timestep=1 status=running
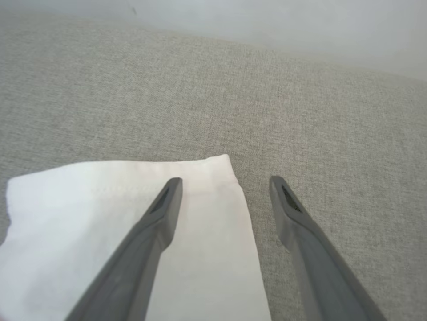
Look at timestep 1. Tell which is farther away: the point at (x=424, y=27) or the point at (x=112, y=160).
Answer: point at (x=424, y=27)
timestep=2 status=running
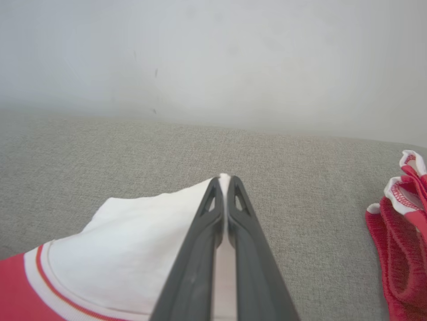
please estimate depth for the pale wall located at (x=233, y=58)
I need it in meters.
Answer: 0.401
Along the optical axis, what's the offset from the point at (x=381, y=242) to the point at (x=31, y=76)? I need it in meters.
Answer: 0.340
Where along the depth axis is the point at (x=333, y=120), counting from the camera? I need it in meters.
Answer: 0.434
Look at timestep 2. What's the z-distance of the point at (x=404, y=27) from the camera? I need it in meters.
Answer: 0.312
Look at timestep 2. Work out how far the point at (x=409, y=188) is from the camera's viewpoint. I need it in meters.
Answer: 0.153
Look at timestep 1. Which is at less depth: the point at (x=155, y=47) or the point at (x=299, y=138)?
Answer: point at (x=299, y=138)
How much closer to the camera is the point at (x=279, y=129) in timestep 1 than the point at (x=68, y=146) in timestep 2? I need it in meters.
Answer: 0.181
